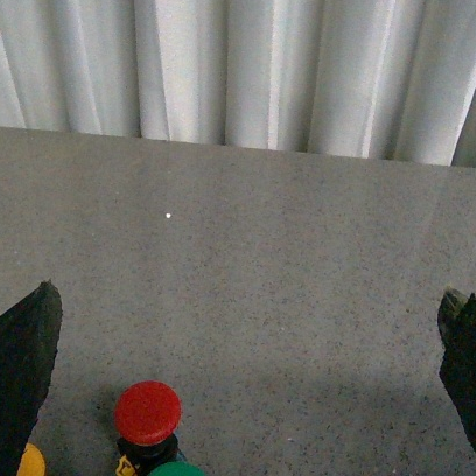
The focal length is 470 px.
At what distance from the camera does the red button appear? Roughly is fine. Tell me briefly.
About 0.26 m from the camera.

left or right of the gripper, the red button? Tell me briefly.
Left!

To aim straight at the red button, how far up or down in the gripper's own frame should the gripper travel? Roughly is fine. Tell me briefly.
Roughly 0.16 m down.

